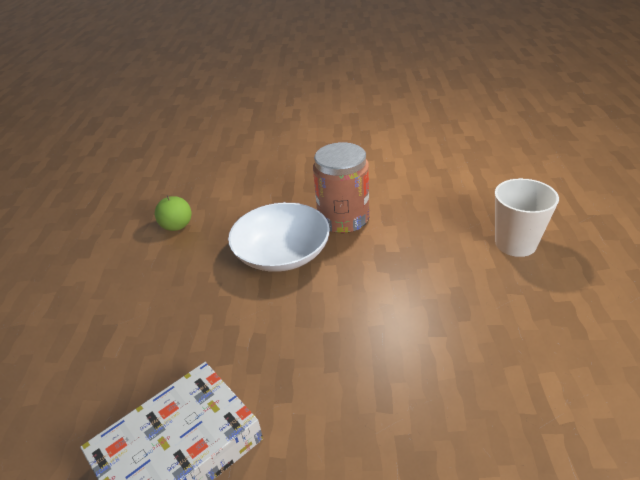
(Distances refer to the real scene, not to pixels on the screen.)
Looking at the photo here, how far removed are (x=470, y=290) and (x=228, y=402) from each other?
0.371 metres

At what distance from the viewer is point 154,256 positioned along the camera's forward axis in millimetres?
833

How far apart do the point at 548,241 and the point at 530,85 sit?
614 mm

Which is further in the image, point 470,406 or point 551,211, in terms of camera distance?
point 551,211

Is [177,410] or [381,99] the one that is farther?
[381,99]

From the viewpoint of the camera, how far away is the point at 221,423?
54.0cm

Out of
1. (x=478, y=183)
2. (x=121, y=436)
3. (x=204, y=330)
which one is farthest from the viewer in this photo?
(x=478, y=183)

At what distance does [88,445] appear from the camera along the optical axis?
532mm

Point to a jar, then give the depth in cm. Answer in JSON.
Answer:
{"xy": [342, 186], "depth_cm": 77.7}

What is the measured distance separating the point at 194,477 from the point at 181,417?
6.6 centimetres

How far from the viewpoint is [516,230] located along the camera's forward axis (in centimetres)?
73.1

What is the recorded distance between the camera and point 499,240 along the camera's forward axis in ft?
2.530

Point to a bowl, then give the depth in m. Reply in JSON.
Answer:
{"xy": [279, 236], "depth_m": 0.843}

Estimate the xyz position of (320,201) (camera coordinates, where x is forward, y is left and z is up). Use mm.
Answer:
(818, -1, 62)

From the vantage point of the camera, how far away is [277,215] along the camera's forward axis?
85.7 cm

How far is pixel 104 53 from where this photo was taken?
1.687 meters

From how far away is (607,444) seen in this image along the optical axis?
20.97 inches

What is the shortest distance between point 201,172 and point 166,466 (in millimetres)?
647

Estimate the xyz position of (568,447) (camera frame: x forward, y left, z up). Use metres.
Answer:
(0.533, -0.263, -0.220)
